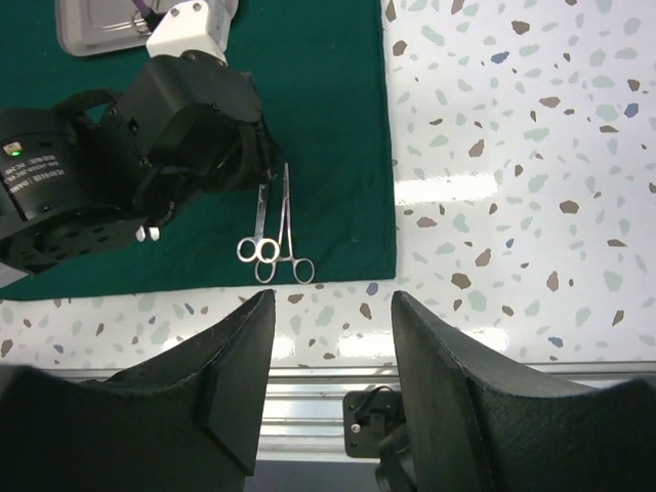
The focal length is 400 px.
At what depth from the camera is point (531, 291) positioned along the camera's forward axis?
1.398 ft

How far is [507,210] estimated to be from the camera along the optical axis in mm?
432

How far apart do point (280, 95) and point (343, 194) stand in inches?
5.54

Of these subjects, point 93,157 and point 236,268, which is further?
point 236,268

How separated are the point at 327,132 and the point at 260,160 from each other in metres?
0.123

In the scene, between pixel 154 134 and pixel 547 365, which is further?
pixel 547 365

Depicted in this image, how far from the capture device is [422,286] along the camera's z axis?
445 millimetres

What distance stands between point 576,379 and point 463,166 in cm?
25.4

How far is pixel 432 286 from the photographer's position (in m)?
0.443

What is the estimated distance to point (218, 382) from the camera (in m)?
0.080

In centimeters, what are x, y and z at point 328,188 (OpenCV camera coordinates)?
(-0.9, -7.3, 46.0)

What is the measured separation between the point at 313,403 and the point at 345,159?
0.280m

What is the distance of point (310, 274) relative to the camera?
0.459 metres

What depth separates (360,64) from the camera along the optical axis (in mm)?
457

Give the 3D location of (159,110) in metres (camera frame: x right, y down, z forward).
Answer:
(-0.097, -0.078, 0.221)

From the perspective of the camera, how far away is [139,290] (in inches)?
19.38

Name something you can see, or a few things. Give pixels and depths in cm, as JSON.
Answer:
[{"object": "scissors", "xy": [261, 219], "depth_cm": 47.0}, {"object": "forceps", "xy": [285, 224], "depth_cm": 46.7}, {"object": "aluminium rail", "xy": [308, 384], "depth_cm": 46.2}]

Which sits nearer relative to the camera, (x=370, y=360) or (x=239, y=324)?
(x=239, y=324)
